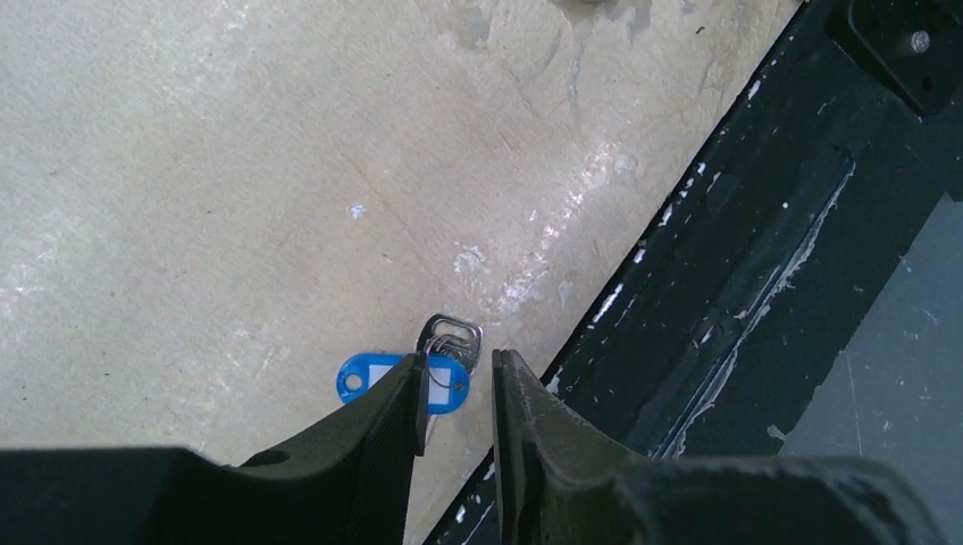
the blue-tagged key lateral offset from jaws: 3.7 cm to the left
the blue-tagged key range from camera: 17.9 cm
